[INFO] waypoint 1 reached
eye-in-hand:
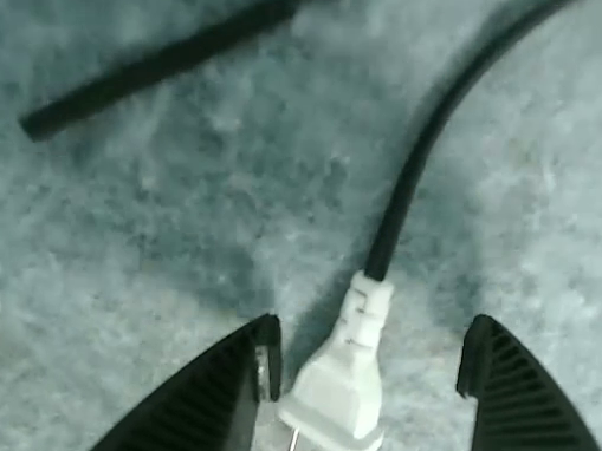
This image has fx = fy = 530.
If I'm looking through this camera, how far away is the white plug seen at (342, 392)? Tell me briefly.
11.6 cm.

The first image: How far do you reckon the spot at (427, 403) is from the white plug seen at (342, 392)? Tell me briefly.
That's roughly 2.6 cm.

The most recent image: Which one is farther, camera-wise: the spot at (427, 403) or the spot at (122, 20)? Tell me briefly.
That's the spot at (427, 403).

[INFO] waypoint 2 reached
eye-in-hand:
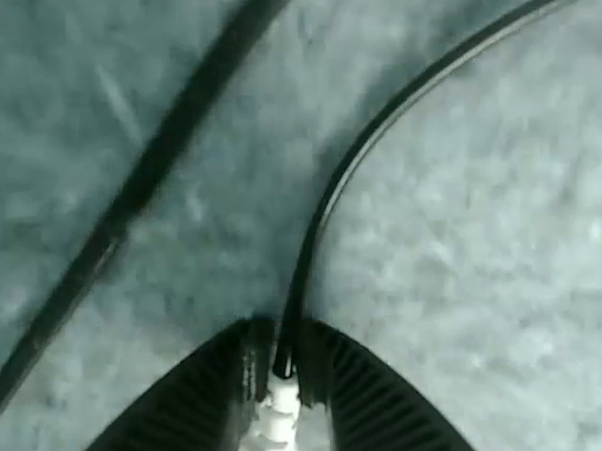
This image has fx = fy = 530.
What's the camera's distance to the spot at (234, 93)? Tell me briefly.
9.9 cm from the camera.

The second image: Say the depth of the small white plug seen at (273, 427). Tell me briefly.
I'd say 11.7 cm.

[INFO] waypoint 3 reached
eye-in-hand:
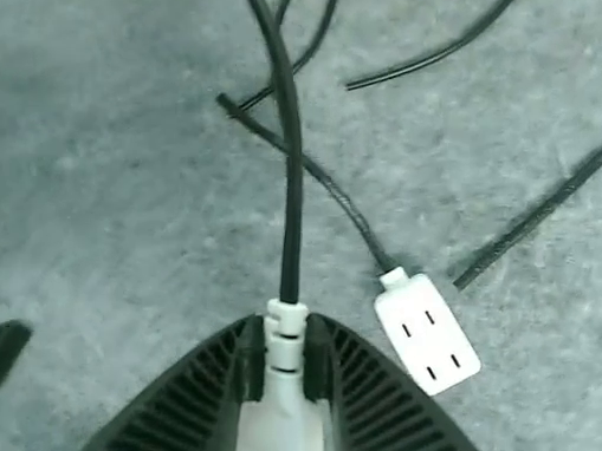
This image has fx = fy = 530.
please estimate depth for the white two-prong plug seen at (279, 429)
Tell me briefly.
Its depth is about 12.3 cm.

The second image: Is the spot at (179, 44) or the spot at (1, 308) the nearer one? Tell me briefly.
Looks like the spot at (179, 44).

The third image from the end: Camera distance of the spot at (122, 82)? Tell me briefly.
Looks like 10.3 cm.

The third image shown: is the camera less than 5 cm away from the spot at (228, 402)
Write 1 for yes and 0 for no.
0

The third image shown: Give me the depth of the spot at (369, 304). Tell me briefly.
The camera is 25.4 cm from the spot at (369, 304).

